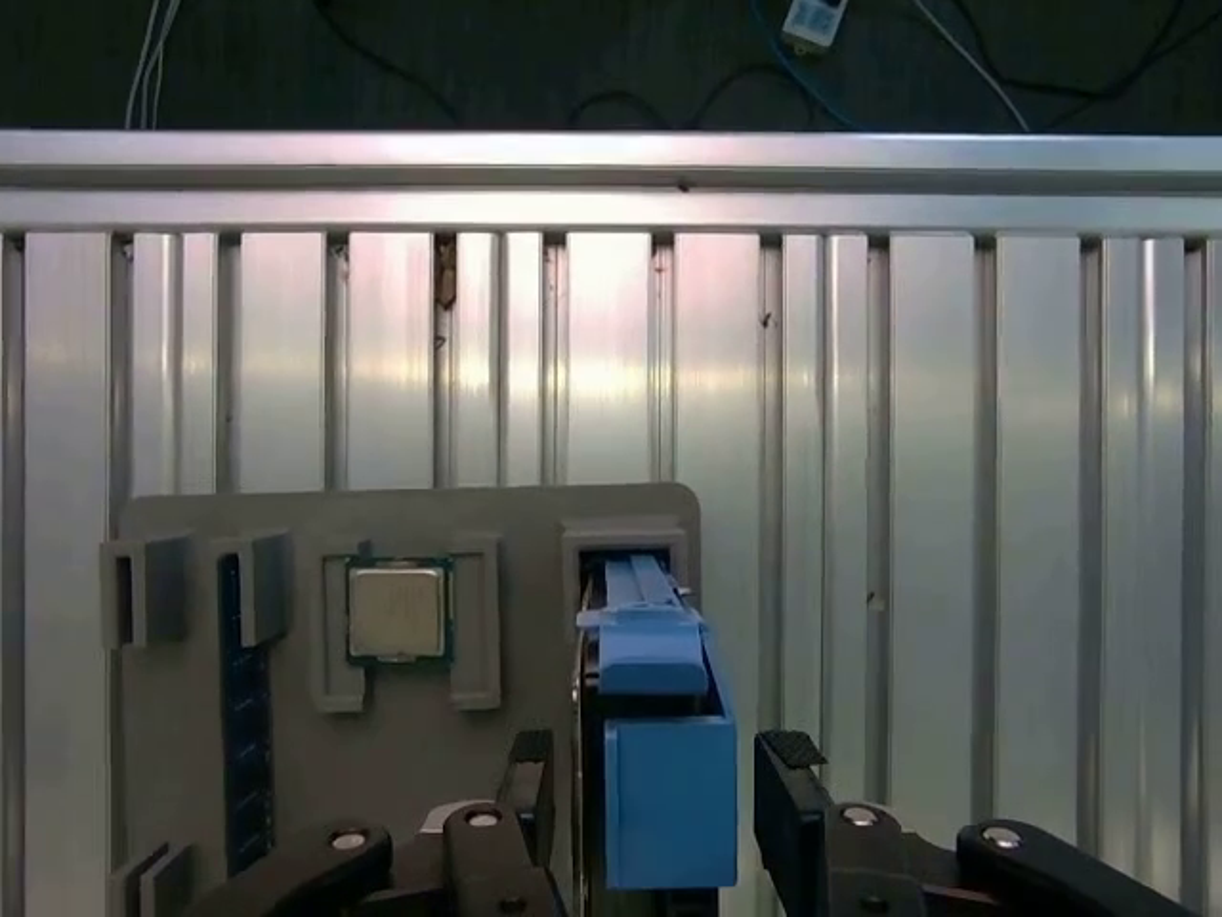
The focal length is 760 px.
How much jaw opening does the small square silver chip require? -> 32 mm
